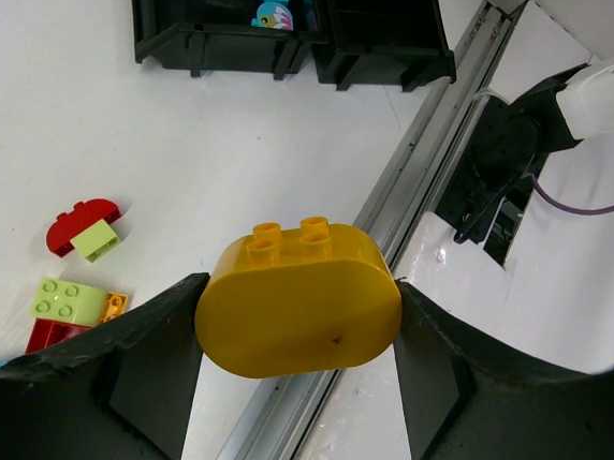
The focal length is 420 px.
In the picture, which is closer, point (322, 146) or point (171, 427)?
point (171, 427)

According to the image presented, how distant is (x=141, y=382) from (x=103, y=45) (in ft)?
1.416

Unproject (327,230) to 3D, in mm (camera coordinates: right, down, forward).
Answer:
(7, 0, 138)

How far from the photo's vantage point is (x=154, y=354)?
98 millimetres

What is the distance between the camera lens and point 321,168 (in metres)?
0.468

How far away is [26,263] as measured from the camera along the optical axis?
1.192 feet

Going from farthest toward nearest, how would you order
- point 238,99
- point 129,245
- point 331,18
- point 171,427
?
point 238,99 → point 331,18 → point 129,245 → point 171,427

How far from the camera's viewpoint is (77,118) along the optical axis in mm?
402

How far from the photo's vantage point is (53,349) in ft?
0.274

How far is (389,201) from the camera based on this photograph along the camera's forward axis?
495mm

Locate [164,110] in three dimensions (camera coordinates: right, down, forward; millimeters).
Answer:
(-143, -120, 429)

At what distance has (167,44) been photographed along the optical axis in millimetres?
392

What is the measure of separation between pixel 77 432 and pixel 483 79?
641mm

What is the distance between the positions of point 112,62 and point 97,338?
41.3 centimetres

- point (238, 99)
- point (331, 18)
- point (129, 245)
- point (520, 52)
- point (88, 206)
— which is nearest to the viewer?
point (88, 206)

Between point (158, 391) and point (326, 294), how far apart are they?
52 mm

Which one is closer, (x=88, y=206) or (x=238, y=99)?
(x=88, y=206)

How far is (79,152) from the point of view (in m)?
0.396

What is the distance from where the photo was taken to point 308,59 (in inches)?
19.42

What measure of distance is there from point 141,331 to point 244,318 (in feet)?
0.126

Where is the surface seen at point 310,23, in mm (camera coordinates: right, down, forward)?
(4, -213, 437)

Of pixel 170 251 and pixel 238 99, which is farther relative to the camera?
pixel 238 99

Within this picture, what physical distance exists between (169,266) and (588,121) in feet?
1.331
